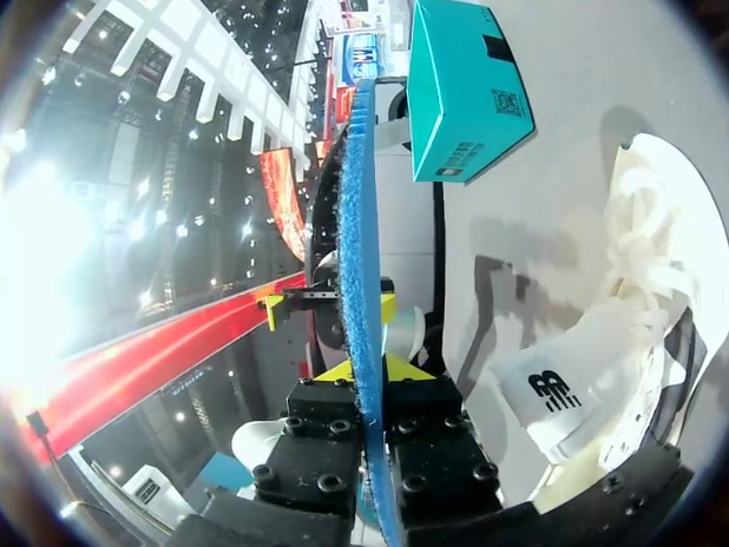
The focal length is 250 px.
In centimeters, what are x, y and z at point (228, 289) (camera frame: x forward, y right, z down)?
(523.4, -318.3, 39.3)

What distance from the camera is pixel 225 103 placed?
4.334m

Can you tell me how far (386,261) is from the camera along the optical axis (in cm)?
260.8

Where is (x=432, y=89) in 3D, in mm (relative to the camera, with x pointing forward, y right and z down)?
(540, 184, -513)

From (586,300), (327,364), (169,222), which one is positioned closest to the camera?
(586,300)

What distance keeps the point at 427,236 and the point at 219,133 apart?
17.407 ft

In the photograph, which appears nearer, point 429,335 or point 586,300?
point 586,300

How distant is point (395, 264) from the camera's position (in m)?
2.604

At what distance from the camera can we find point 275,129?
583.2cm

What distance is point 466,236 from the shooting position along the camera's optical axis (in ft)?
2.086

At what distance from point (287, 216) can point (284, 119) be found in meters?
2.931

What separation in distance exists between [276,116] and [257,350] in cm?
642.0

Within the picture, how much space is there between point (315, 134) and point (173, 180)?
3882 mm

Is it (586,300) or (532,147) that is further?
(532,147)

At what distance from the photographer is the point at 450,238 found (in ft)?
2.677

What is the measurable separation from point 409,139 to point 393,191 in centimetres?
178.1

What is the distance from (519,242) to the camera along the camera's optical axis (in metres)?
0.346

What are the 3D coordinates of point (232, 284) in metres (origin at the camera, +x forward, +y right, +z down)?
(5.418, -3.151, 0.289)

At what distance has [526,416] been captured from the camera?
0.213ft

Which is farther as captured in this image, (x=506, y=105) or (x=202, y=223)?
(x=202, y=223)

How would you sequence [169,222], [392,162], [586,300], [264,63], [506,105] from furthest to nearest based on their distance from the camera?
[264,63] > [169,222] > [392,162] > [506,105] > [586,300]

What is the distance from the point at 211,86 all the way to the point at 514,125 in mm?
6346

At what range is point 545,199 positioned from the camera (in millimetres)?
257
